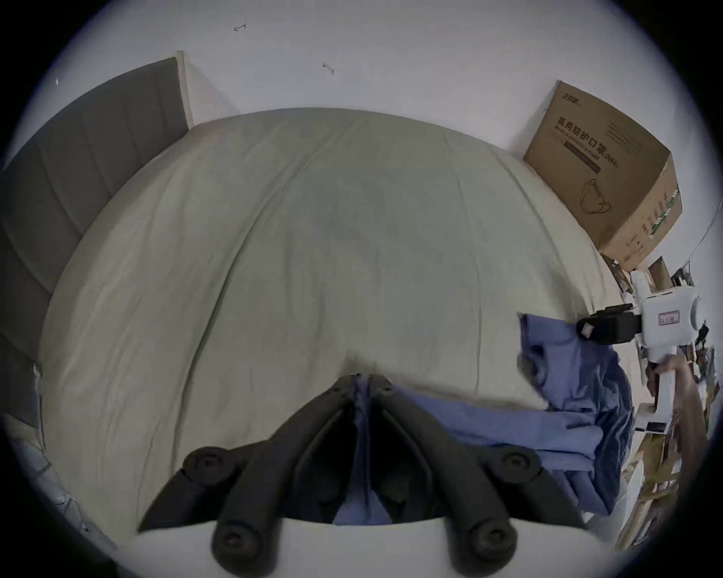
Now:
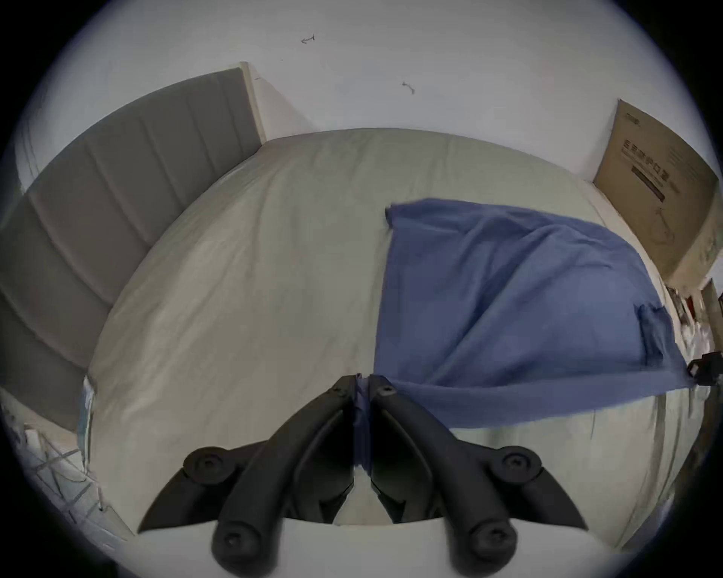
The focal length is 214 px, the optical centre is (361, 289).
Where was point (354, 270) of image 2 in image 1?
[217, 228]
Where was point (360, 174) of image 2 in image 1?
[256, 149]
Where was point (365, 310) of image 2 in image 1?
[216, 259]
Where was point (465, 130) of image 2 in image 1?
[385, 108]
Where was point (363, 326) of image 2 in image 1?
[211, 272]
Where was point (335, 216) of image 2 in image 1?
[219, 186]
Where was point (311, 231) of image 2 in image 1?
[196, 201]
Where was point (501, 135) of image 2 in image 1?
[423, 112]
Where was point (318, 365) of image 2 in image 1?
[173, 308]
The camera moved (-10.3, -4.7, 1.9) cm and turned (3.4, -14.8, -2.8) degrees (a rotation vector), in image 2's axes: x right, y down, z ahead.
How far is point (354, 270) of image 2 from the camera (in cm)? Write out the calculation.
In image 1: (217, 228)
Lens distortion: too large to triangulate
Estimated depth ~ 24.3 cm
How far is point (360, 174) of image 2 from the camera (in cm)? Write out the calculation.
In image 1: (256, 149)
Lens distortion: too large to triangulate
Estimated depth ~ 38.7 cm
